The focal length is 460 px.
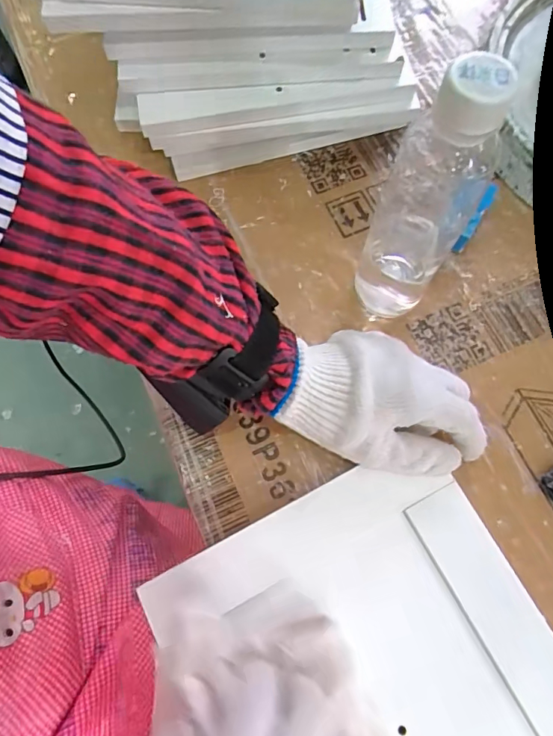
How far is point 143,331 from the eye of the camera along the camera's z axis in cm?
23.2

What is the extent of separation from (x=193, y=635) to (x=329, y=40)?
0.407 m

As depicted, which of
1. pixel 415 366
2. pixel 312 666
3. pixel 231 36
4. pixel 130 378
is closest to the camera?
pixel 312 666

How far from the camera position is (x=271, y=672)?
0.255 metres

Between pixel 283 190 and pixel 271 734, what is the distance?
0.375 metres

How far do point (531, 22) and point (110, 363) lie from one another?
985mm

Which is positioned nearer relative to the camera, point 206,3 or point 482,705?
point 482,705

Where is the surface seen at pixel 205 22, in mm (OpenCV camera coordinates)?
(-50, -242, 323)

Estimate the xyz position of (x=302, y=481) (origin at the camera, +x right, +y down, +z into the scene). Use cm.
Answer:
(1.8, 8.0, 32.6)

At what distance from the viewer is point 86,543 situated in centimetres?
36.4

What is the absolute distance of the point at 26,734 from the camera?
286 mm

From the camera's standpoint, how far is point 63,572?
13.50 inches

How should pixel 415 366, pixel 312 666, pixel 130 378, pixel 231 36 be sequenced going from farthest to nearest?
pixel 130 378 > pixel 231 36 > pixel 415 366 > pixel 312 666

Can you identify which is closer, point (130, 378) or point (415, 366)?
point (415, 366)

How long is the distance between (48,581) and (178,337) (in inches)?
8.92

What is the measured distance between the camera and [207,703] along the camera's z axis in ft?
0.794

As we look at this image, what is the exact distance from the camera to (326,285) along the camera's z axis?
375mm

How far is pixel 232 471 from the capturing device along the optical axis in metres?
0.328

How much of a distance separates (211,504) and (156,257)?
0.182 meters

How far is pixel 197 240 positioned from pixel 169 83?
181mm

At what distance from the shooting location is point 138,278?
0.210m

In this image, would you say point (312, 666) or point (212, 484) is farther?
point (212, 484)

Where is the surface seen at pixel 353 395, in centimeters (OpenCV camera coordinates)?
(4.9, 1.8, 29.1)
